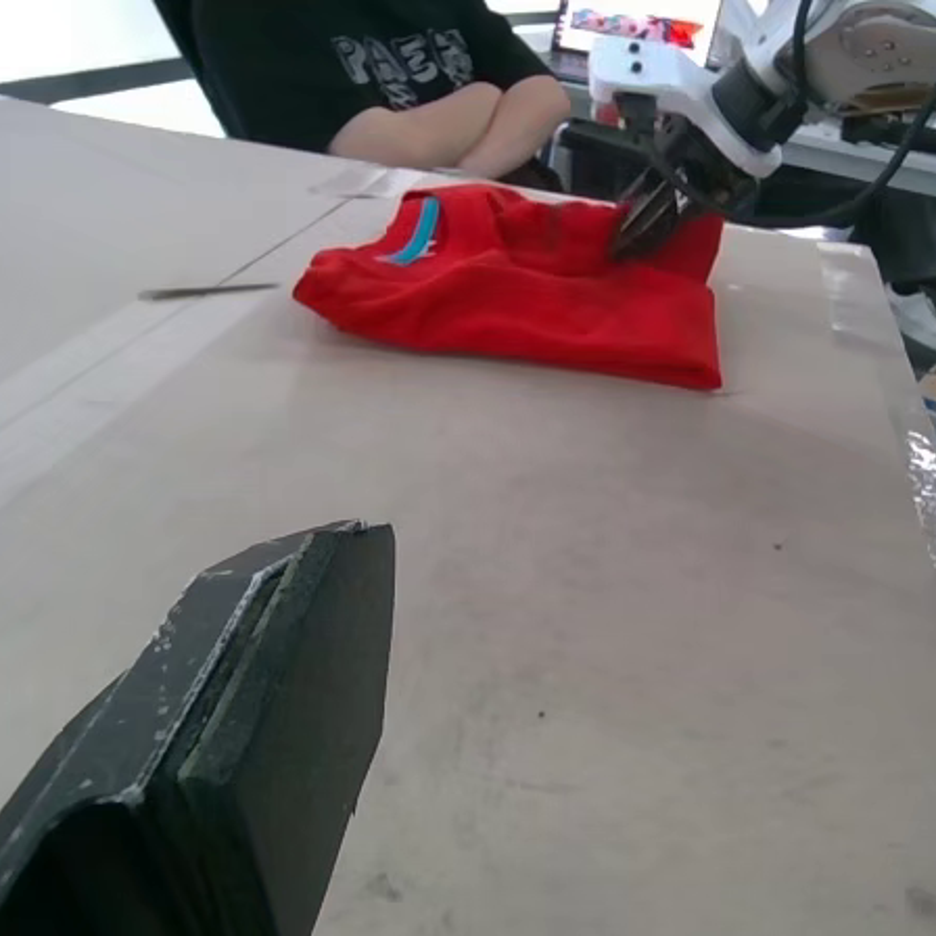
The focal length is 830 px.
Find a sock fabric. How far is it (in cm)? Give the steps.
Location: (483, 270)
Edge pixels: (328, 250), (713, 303)
Size in the image = √((713 − 328)² + (303 − 250)²) = 389 px
Real size ≈ 20.2 cm
Depth = focal length × real size ÷ size in the image = 830 × 20.2 ÷ 389 = 43.1 cm
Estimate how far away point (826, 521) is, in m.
0.315
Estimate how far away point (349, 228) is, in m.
0.537
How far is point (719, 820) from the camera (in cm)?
20.0
